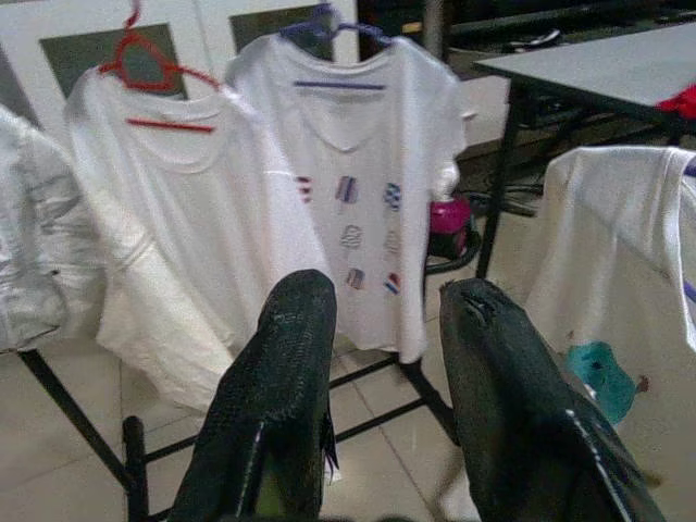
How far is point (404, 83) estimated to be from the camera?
0.57 metres

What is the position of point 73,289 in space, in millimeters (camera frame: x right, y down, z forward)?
(-335, 36, 529)

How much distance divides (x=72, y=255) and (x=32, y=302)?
74 millimetres

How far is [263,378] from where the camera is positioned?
65mm

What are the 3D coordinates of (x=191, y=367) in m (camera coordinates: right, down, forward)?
(-0.186, 0.124, 0.512)

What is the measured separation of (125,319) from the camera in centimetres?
55.3

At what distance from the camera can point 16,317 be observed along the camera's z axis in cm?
49.0

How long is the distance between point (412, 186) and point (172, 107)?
0.33 metres

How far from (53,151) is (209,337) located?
0.24 meters

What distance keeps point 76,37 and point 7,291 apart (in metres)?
0.60

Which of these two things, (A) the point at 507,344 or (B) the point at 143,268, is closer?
(A) the point at 507,344

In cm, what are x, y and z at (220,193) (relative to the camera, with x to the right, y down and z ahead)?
(-16.3, -8.3, 54.6)

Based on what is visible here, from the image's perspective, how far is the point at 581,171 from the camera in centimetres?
47.9

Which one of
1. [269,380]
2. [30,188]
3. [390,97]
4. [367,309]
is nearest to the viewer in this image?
[269,380]

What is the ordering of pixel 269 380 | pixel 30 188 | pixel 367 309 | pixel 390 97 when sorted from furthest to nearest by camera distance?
pixel 367 309 → pixel 390 97 → pixel 30 188 → pixel 269 380

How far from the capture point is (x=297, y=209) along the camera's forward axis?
0.53 metres

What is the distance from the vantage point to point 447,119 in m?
0.58

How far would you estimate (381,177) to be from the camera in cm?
65.8

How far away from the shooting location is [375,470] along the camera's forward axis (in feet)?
2.95

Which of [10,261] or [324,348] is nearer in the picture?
[324,348]

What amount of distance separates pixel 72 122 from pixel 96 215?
0.22 metres

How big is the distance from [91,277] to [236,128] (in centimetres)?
25.0

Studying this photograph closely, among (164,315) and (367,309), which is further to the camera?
(367,309)
